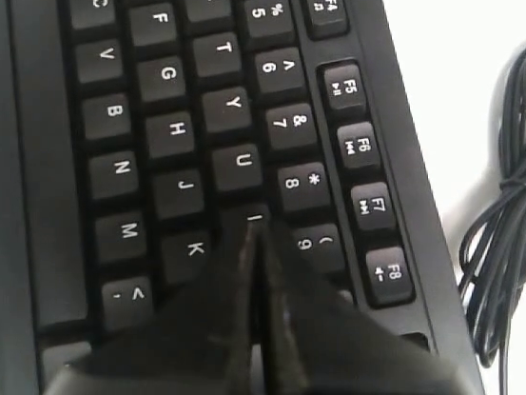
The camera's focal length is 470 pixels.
The planar move that aligns the end effector with the keyboard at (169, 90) is 28 mm left and 38 mm up.
Only counting the approach direction, the keyboard is forward of the fingertip plane by 49 mm.
